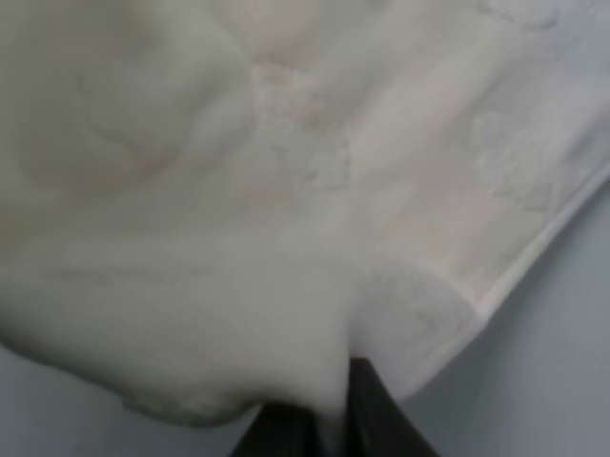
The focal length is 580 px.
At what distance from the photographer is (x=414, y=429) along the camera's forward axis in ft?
0.29

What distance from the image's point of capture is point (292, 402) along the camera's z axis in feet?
0.32

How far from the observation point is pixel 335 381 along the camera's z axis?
0.348ft

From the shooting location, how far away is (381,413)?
0.306 ft

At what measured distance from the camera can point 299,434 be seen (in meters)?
0.09

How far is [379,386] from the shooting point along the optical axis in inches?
4.08
